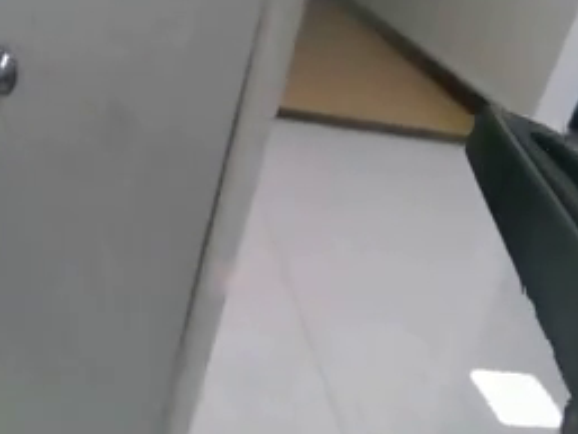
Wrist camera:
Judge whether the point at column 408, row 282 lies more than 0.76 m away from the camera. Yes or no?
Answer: Yes
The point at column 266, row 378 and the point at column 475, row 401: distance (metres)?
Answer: 0.32
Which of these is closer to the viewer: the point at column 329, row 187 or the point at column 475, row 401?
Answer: point at column 475, row 401
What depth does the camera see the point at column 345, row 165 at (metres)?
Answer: 1.73
